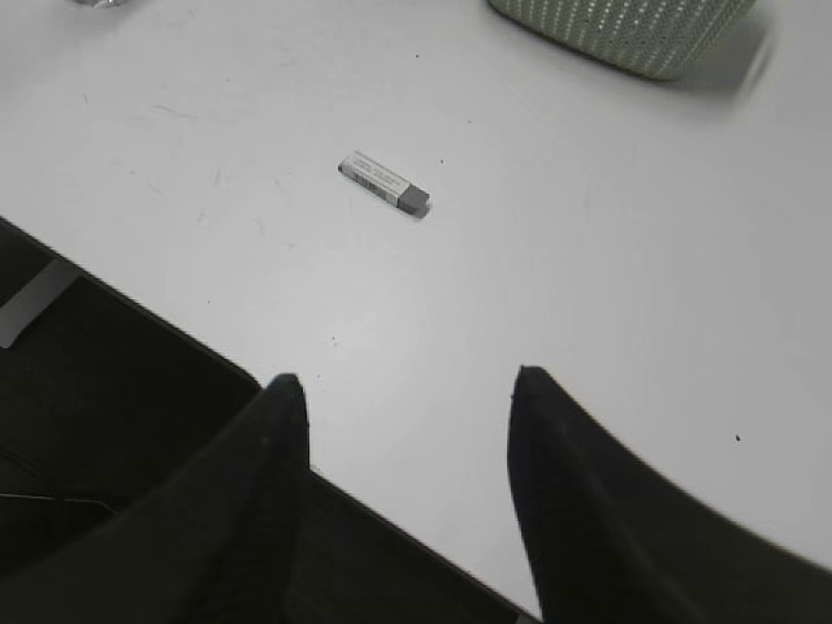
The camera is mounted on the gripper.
Measured sideways from the fingers, the position of the basket at (651, 38) is 17.0 centimetres right.
The forward offset of the basket at (651, 38) from the gripper's fingertips along the tool axis is 36.3 centimetres.
In the gripper's own frame, the basket at (651, 38)'s up/down displacement from the approach line is 4.7 centimetres up.
